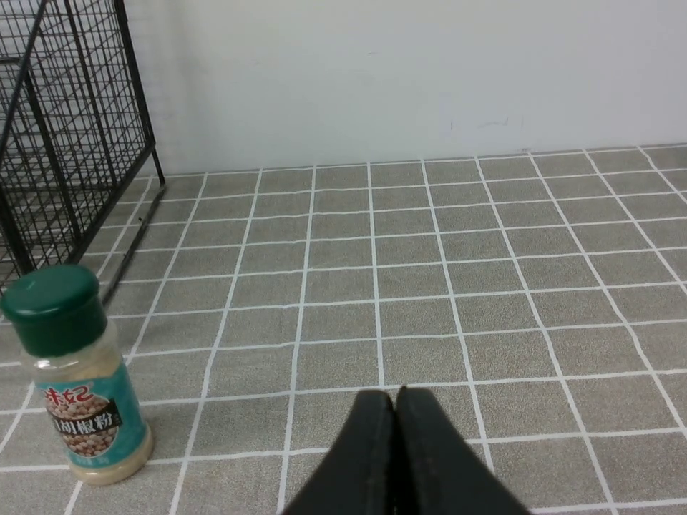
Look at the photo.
The distance from the camera to the surface at x=371, y=265 is 43.7cm.
From the viewpoint of this photo, the surface at x=610, y=380 is 32.6cm away.
In this image, the depth of the surface at x=521, y=207 is roughly 48.5cm.
Of the surface at x=327, y=54 and the surface at x=616, y=425, the more distant from the viewpoint is the surface at x=327, y=54.
